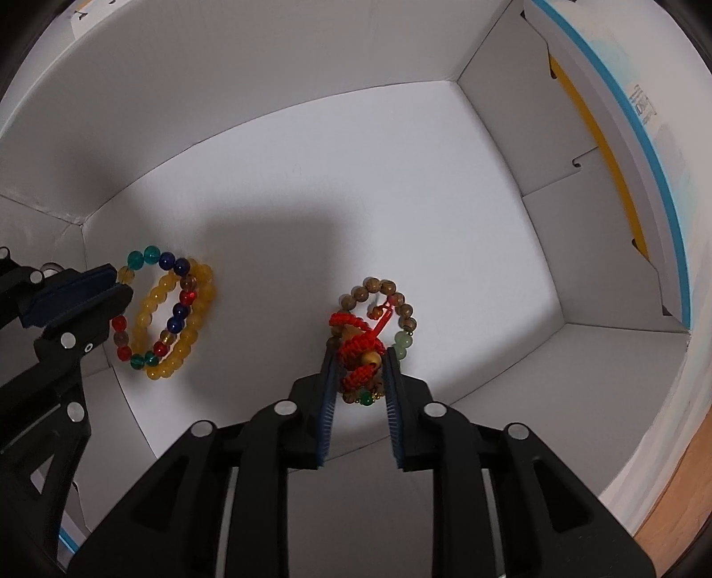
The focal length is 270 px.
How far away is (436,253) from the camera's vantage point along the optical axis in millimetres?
161

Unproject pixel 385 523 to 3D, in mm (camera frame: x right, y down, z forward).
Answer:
(9, 99, 84)

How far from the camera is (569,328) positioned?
167mm

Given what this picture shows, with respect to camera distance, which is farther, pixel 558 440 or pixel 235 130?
pixel 235 130

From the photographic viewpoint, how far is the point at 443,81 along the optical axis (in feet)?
0.552

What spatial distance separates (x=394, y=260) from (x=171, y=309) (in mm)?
138

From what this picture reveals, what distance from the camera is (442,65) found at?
148 millimetres

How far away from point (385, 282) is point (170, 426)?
6.65 inches

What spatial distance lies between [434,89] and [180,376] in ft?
0.885

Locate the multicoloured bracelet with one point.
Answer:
[178,311]

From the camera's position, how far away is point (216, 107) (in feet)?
0.388

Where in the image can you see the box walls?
[267,58]

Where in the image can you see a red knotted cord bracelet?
(358,347)

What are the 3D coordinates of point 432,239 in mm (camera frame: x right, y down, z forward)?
(42, -30, 161)

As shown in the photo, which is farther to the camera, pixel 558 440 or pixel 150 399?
pixel 150 399

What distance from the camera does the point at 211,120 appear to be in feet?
0.416

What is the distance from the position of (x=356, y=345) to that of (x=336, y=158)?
0.115 m

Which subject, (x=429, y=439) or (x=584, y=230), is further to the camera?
(x=584, y=230)

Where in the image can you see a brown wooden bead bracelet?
[403, 311]

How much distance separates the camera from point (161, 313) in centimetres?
13.4

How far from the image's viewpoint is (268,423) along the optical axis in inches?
2.64
